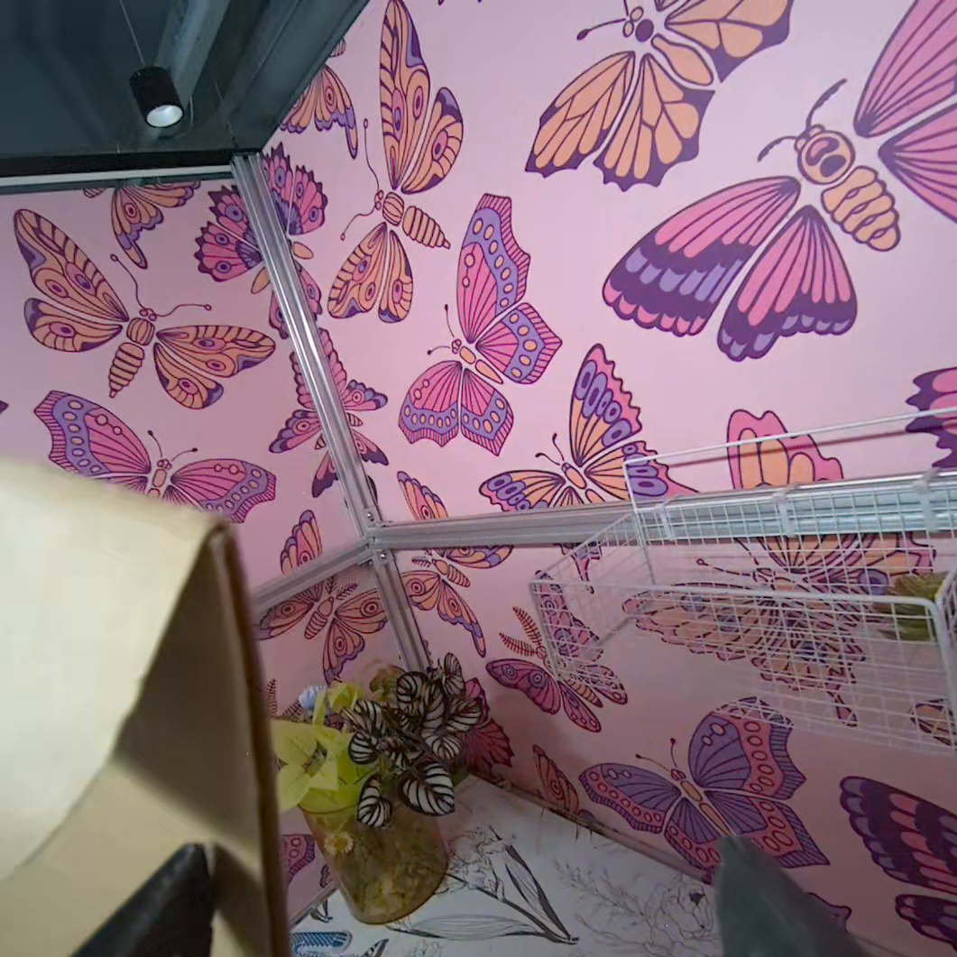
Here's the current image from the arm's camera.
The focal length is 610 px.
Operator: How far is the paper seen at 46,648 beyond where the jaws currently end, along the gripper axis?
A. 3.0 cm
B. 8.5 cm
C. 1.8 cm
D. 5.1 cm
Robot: C. 1.8 cm
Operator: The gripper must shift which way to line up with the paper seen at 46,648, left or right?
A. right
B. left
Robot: B. left
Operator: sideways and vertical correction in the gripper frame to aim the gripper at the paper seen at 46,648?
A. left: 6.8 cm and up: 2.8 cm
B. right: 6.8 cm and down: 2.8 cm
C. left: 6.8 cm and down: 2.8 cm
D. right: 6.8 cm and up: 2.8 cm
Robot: A. left: 6.8 cm and up: 2.8 cm
